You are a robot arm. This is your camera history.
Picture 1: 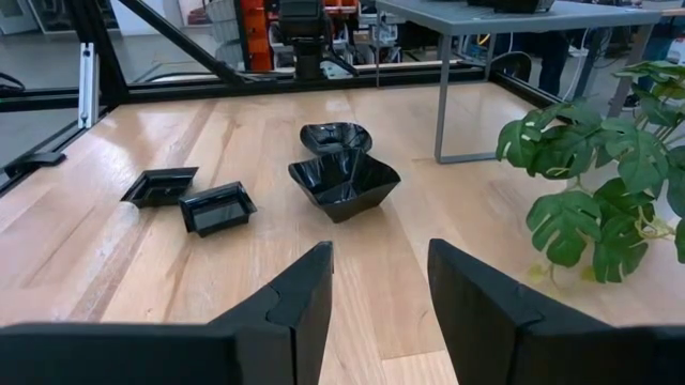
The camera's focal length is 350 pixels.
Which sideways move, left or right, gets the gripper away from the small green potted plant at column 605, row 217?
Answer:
left
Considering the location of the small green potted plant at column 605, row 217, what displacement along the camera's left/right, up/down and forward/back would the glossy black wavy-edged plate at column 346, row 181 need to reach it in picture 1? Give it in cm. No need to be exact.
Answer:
18 centimeters to the right, 3 centimeters down, 14 centimeters back
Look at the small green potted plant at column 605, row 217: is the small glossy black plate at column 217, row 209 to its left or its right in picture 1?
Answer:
left
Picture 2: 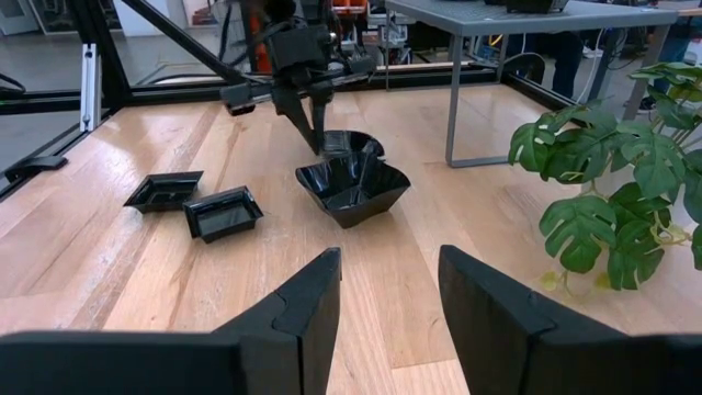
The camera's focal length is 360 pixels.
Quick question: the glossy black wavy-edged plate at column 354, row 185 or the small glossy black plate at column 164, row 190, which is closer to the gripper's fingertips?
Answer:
the glossy black wavy-edged plate
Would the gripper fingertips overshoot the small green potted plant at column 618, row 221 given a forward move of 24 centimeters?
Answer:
yes
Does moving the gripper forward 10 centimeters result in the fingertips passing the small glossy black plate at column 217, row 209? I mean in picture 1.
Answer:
no
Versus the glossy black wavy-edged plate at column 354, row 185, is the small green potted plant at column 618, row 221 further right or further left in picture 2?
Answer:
right
